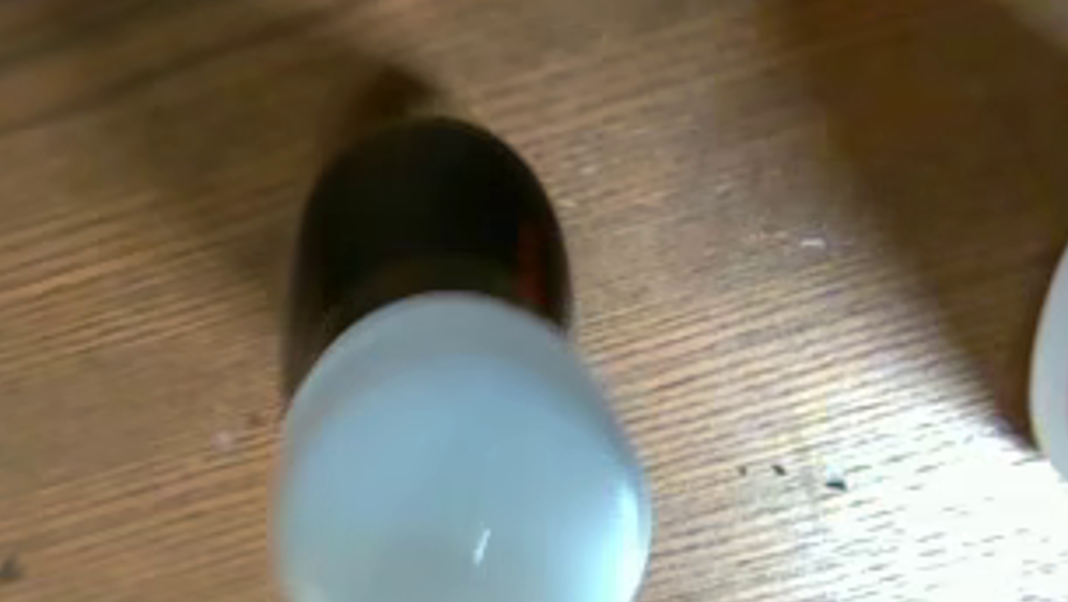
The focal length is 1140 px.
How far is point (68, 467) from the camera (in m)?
0.204
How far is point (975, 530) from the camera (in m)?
0.209
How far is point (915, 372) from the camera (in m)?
0.201
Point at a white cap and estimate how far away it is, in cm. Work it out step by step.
Position in the image: (460, 533)
Endpoints: (274, 500), (646, 500)
Size in the image = 646 - 274 = 372 px
Actual size: about 2.8 cm
Distance = focal length * actual size / size in the image = 1140 * 2.8 / 372 = 8.6 cm
